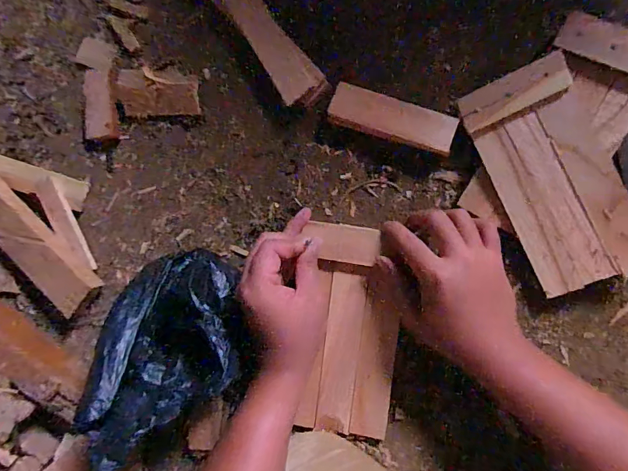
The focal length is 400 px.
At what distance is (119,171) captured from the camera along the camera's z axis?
490mm

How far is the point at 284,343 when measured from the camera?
36.7cm

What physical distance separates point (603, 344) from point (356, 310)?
23.9 cm

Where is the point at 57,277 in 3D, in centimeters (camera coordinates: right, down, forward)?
(-27.4, 4.5, 46.6)

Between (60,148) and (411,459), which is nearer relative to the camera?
(411,459)

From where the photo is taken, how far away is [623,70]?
0.34 m

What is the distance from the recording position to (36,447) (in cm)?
45.9

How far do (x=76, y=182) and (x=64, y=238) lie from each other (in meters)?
0.07

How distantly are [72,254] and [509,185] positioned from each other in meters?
0.47

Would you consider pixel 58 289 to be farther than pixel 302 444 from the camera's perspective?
Yes

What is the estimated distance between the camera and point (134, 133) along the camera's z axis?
485 mm

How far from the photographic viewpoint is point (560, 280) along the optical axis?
1.159 ft

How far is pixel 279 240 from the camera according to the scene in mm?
383

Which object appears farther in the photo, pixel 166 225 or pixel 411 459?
pixel 166 225

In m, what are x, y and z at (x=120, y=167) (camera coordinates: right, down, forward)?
(-0.220, -0.078, 0.490)

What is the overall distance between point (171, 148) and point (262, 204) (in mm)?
128

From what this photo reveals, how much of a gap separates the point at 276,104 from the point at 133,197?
0.652ft

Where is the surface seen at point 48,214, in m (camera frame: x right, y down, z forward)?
(-0.290, -0.023, 0.478)

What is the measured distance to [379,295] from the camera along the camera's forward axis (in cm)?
39.8

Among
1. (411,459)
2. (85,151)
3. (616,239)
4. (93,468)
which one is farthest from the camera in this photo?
(85,151)

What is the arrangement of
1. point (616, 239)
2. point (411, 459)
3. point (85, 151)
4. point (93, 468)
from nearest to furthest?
point (616, 239) < point (411, 459) < point (93, 468) < point (85, 151)

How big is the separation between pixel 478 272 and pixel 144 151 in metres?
0.39

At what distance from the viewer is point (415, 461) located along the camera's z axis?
0.39 meters
